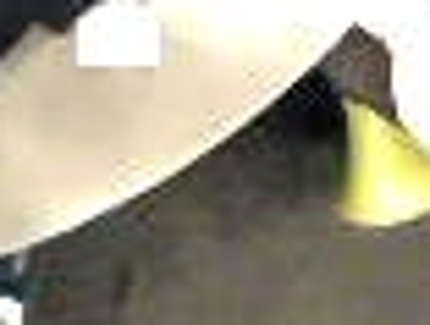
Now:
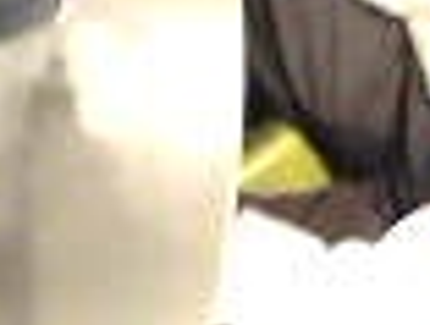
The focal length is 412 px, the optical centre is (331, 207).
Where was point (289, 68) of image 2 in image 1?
out of view
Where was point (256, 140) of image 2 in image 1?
out of view
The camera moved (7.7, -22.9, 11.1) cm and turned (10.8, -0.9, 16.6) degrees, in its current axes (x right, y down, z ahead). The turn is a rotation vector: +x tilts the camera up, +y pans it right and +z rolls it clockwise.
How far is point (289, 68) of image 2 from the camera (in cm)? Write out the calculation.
Same point in image 1: out of view, so can't triangulate
Depth: about 43.7 cm
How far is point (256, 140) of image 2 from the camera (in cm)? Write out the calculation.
Same point in image 1: out of view, so can't triangulate
Depth: about 51.0 cm
